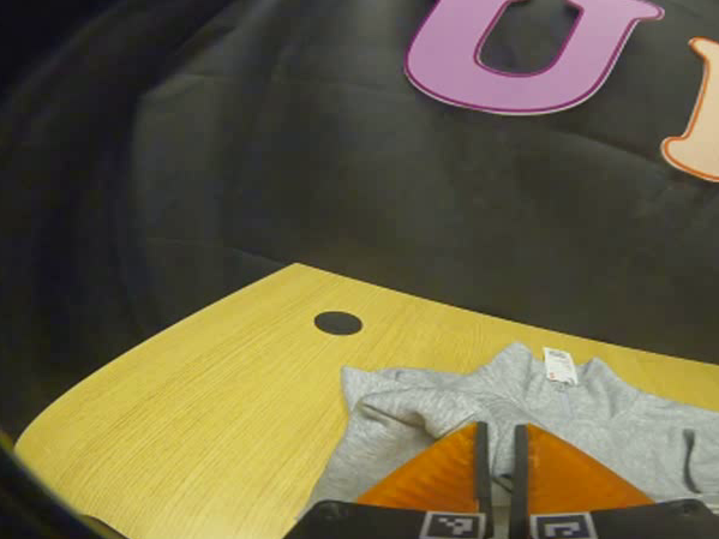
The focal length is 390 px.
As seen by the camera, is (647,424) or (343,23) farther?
(343,23)

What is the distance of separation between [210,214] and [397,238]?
12.85 inches

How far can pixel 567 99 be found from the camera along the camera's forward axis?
1.243ft

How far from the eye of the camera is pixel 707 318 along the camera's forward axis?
403 millimetres

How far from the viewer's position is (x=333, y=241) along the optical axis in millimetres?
578

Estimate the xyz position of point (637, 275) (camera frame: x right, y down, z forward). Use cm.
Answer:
(38.2, 0.7, 42.9)

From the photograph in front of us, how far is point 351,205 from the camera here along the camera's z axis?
543 mm

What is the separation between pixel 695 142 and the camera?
1.071ft

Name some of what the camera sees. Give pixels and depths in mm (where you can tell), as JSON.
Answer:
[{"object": "black booth wall", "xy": [415, 203], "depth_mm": 509}, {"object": "wooden table", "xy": [199, 409]}, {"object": "grey garment", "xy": [631, 432], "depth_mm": 277}, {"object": "white tag", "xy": [559, 365], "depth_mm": 409}]

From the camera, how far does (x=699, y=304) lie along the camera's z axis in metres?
0.404

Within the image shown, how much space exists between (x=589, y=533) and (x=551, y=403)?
1.085 ft

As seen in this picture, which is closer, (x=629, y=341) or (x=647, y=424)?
(x=647, y=424)

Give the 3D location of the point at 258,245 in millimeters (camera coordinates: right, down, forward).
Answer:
(-171, -44, 624)

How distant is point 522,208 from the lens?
461mm

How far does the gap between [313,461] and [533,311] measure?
1.312 feet

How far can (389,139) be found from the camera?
0.487 metres

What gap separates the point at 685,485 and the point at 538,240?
15.35 inches
